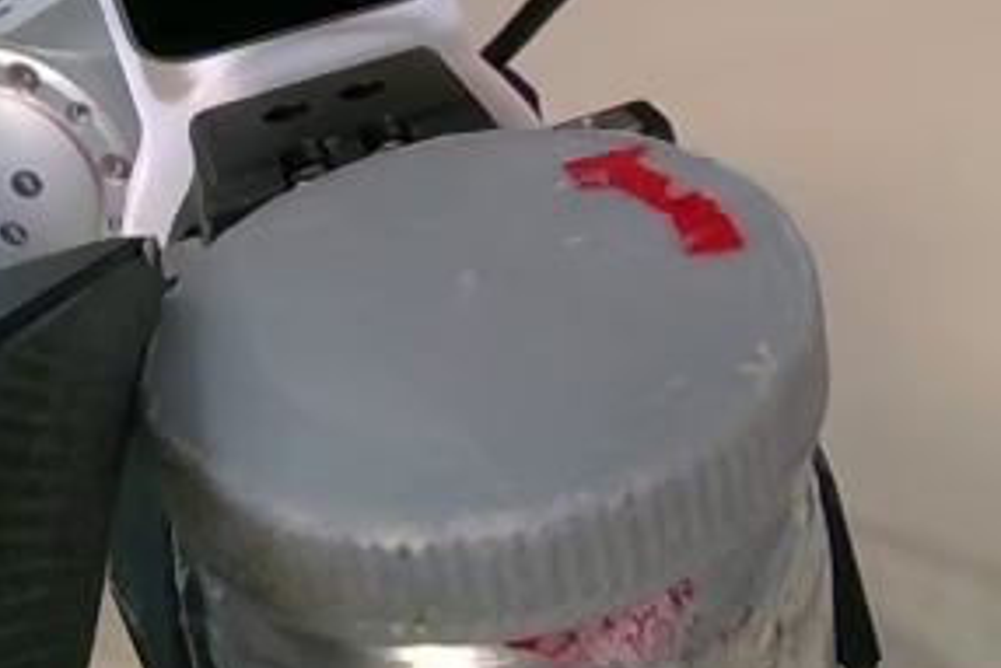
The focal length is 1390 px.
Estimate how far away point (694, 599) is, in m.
0.085
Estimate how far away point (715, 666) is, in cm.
8.9
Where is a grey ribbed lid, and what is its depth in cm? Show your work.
Pixel: (463, 403)
Endpoints: (166, 463), (820, 308)
Apparent span = √((820 − 166)² + (463 − 308)²) = 672 px
Real span ≈ 4.4 cm
Depth = focal length × real span / apparent span = 1390 × 4.4 / 672 = 9.1 cm
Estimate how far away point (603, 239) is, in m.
0.099
